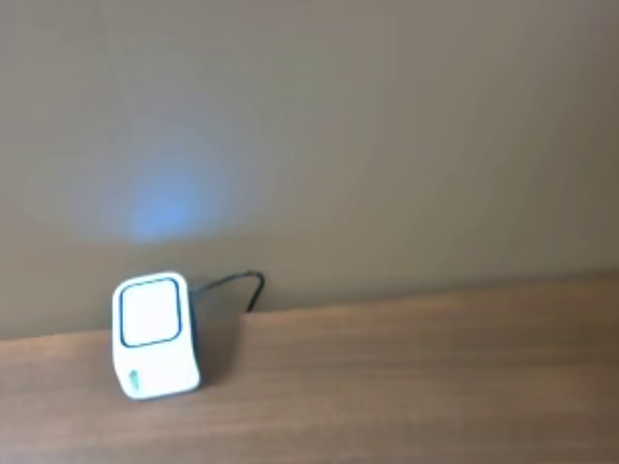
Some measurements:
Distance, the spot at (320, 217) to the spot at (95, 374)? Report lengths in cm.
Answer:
33.6 cm.
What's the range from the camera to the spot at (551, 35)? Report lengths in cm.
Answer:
63.8 cm.
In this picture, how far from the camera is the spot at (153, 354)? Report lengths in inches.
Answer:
28.4 in.
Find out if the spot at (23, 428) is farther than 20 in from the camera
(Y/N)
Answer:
Y.
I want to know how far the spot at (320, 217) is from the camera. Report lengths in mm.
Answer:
773 mm.
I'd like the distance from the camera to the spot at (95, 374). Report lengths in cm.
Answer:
79.1 cm.
